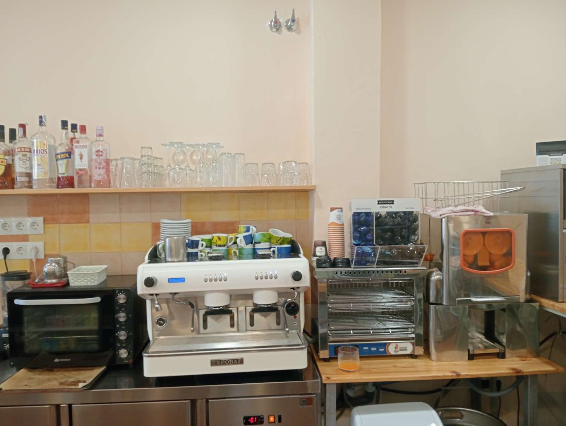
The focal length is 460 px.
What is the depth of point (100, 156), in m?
2.183
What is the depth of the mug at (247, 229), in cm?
200.8
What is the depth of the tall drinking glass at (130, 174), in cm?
221.0
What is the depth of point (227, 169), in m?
2.272
